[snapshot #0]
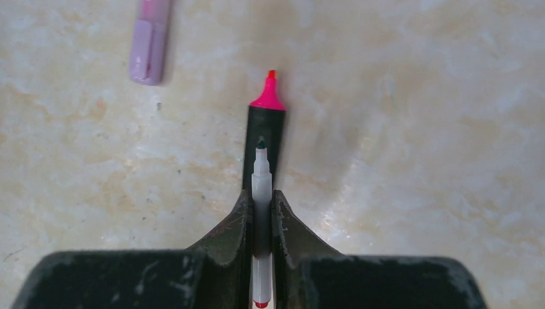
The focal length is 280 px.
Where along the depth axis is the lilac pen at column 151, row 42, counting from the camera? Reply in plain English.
It's 8.0 inches away.
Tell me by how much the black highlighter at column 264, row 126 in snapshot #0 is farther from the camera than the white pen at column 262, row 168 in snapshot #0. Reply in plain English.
About 3.0 inches.
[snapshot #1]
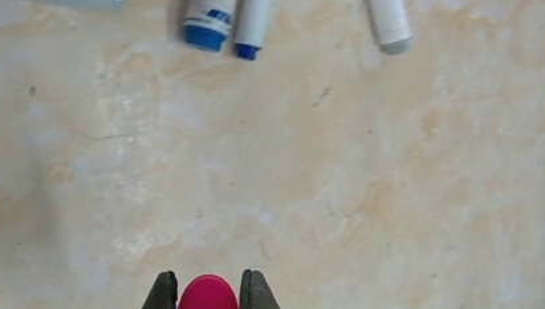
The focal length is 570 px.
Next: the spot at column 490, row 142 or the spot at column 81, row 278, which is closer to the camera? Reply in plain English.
The spot at column 81, row 278 is closest.
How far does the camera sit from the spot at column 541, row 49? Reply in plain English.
It's roughly 13.5 inches from the lens.
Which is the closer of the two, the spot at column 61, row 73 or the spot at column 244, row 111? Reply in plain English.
The spot at column 61, row 73 is in front.
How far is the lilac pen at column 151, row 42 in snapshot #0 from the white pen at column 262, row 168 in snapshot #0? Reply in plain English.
That's roughly 5.8 inches.
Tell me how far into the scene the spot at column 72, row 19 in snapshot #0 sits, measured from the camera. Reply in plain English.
8.9 inches, roughly.
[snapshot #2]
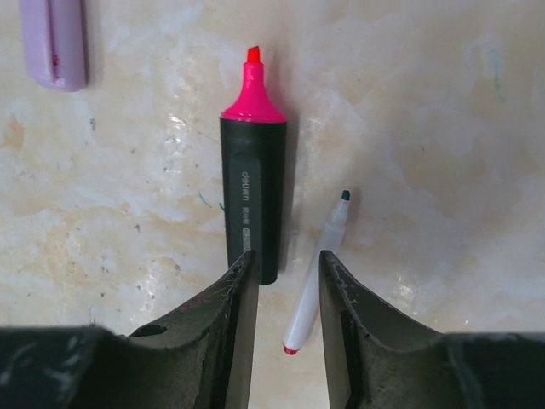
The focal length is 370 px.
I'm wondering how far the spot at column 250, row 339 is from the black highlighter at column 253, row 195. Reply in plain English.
The distance is about 2.3 inches.
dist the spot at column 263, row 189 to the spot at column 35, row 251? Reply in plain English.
Looks like 6.7 inches.
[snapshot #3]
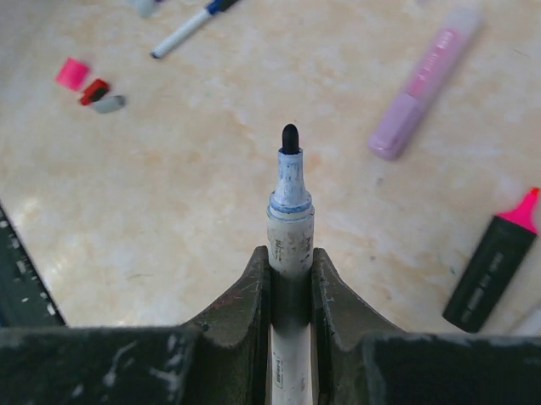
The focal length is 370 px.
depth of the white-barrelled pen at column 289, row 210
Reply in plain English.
Roughly 4.2 inches from the viewpoint.
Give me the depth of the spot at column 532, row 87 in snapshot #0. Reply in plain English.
I'd estimate 7.1 inches.
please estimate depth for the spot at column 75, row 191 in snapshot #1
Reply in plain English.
Close to 7.4 inches.
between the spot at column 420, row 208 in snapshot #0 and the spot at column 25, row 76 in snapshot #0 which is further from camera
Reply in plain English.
The spot at column 25, row 76 in snapshot #0 is further.
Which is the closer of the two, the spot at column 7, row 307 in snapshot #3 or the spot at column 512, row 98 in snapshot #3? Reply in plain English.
That's the spot at column 512, row 98 in snapshot #3.
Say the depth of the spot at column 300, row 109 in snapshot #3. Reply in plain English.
Roughly 11.9 inches from the viewpoint.
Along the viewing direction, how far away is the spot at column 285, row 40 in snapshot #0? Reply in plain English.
7.9 inches from the camera.
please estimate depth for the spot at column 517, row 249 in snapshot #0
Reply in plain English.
Its depth is about 7.9 inches.
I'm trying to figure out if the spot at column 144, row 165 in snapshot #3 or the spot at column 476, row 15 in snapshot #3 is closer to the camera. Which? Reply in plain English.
The nearer one is the spot at column 476, row 15 in snapshot #3.
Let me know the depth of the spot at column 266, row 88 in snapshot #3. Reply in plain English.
Somewhere near 12.5 inches.
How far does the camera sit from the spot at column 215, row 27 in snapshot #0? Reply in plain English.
Around 8.2 inches.
